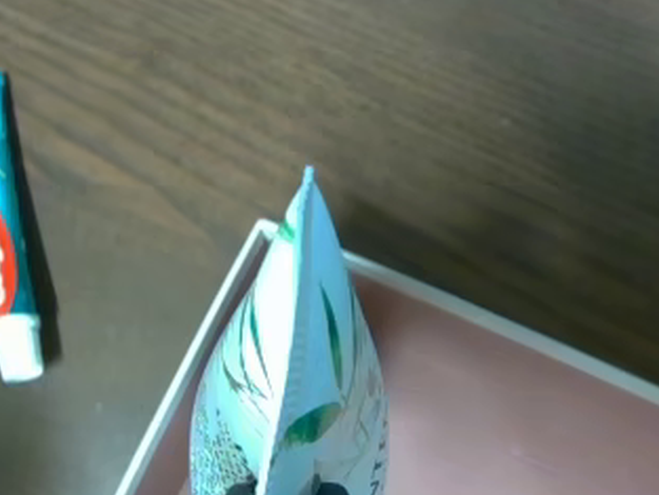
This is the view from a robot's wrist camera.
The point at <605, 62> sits 33.1 centimeters from the camera.
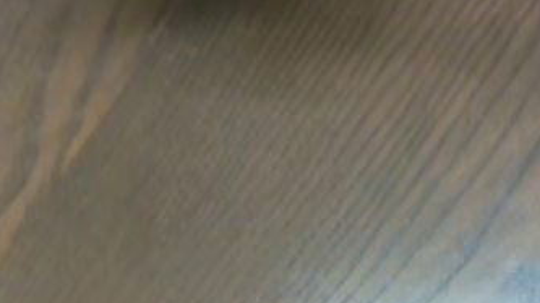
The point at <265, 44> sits 22.9 centimeters from the camera.
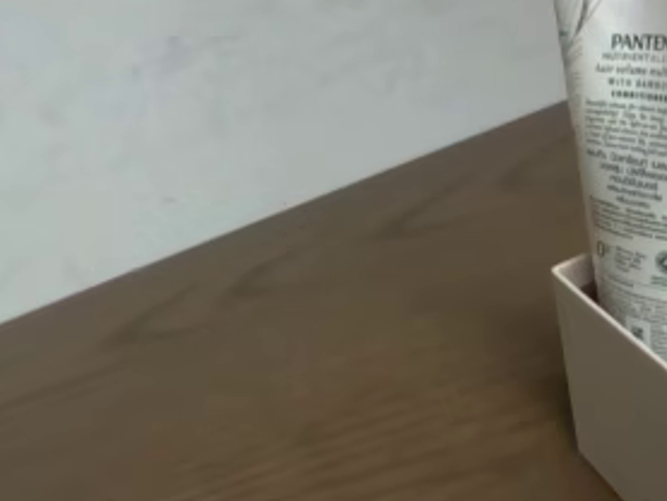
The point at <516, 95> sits 66.5 centimeters from the camera.
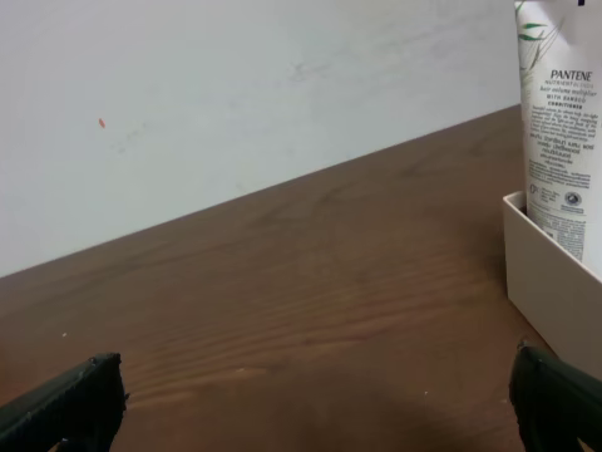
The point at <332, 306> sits 36.5 centimeters from the camera.
